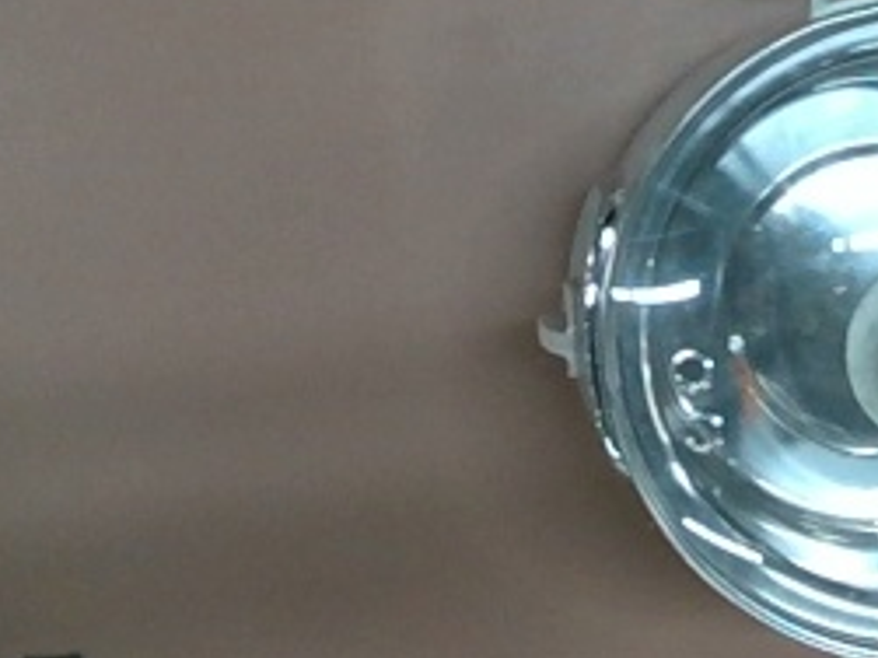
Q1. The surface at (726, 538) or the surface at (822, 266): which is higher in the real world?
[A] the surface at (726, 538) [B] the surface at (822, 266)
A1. A

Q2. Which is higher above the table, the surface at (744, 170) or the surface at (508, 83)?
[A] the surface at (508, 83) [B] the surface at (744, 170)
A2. B

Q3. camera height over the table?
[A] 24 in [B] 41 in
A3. A

